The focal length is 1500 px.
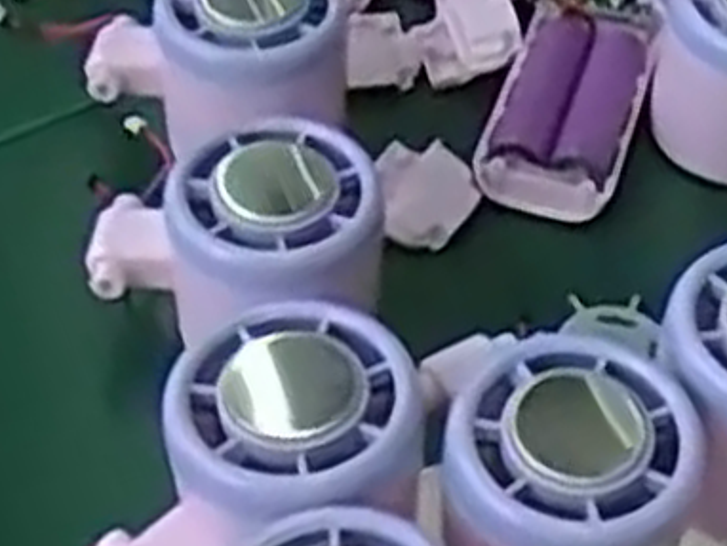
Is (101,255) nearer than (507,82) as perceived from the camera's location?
Yes

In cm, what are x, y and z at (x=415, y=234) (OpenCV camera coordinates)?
(1.6, -1.1, 44.2)

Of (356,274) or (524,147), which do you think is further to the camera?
(524,147)

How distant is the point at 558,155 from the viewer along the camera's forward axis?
17.57 inches

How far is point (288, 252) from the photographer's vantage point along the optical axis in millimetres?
374

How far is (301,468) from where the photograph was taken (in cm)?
31.3

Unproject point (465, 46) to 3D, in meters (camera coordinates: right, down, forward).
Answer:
(0.034, -0.075, 0.497)

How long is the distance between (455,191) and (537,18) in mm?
80

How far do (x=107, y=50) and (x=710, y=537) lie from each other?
8.84 inches

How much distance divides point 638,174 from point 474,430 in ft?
0.58

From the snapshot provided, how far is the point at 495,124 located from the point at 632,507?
0.587 ft

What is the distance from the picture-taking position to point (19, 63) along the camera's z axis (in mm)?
474

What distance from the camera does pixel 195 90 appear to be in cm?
44.3

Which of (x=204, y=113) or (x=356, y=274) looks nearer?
(x=356, y=274)

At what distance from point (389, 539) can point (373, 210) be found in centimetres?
10.5

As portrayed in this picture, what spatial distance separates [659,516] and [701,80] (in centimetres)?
18.0

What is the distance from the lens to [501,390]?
329mm

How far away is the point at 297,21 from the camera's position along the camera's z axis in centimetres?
43.0

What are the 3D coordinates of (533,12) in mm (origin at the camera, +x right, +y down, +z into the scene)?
(57, -87, 496)

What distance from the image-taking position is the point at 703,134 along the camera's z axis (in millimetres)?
463

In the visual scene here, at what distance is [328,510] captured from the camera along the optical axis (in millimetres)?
307
